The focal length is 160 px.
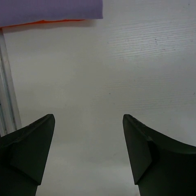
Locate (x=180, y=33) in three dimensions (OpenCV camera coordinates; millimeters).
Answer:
(171, -134, 335)

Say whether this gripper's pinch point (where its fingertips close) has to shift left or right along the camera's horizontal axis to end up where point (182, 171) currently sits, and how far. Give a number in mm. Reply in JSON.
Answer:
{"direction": "right", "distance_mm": 38}

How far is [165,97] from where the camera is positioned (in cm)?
36.0

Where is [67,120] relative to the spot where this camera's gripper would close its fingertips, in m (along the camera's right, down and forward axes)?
(-0.058, 0.031, 0.201)

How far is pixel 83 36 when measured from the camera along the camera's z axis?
31.9 centimetres

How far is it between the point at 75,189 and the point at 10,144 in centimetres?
36.8

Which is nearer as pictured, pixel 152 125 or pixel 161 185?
pixel 161 185

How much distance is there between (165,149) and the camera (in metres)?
0.07

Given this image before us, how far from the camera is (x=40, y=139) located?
111 millimetres

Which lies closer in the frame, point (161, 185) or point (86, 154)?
point (161, 185)

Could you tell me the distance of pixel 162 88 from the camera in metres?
0.35

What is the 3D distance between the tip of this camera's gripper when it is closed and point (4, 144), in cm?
8.0

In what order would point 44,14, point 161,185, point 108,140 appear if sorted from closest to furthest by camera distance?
1. point 161,185
2. point 44,14
3. point 108,140

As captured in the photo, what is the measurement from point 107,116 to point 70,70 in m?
0.13

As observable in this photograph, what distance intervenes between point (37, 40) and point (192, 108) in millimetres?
372

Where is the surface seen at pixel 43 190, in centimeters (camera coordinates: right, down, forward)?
(-13.3, 22.5, 37.7)

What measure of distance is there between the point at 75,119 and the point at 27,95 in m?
0.12

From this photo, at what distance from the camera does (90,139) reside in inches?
14.35

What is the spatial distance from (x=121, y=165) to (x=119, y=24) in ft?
1.04

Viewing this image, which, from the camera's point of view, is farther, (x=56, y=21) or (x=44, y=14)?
(x=56, y=21)

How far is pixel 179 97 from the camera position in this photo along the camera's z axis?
1.190 ft

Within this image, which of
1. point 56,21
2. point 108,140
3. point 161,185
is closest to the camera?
point 161,185

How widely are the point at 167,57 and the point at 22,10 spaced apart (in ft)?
0.95

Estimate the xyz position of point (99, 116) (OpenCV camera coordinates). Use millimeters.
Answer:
(4, 42, 356)

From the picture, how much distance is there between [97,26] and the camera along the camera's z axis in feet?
1.04

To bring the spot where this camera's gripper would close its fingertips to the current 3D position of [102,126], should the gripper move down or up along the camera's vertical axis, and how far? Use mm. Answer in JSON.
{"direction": "down", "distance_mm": 47}

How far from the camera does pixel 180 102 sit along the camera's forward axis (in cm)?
36.6
